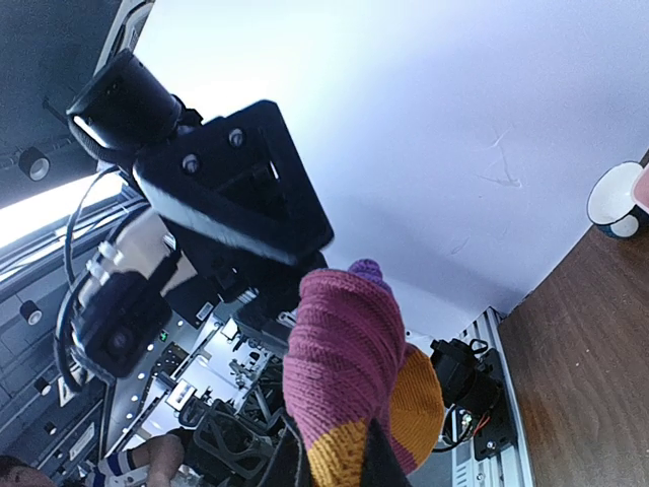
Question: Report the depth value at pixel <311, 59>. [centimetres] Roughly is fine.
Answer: 54 cm

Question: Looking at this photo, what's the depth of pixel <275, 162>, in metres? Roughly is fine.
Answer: 0.12 m

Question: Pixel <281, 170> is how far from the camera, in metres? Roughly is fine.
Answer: 0.12 m

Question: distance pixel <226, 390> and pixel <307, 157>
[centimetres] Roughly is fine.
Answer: 379 cm

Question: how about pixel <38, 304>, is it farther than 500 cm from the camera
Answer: no

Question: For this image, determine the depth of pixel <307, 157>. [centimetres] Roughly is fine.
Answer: 62 cm

